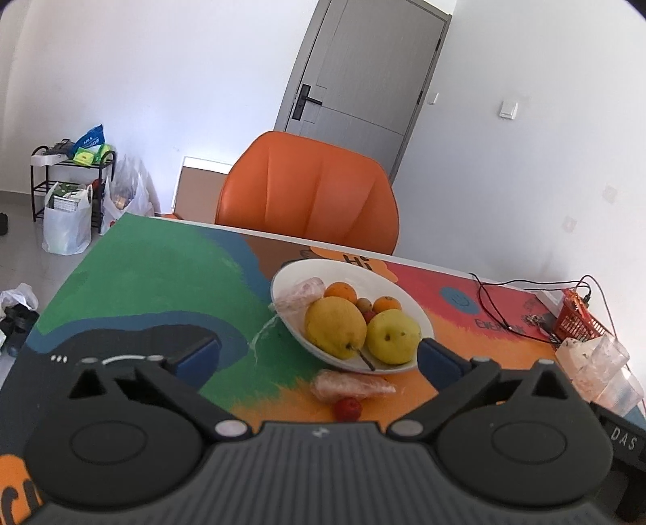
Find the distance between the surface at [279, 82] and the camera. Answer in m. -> 1.53
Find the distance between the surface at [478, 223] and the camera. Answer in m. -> 1.21
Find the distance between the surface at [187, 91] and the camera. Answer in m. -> 1.43
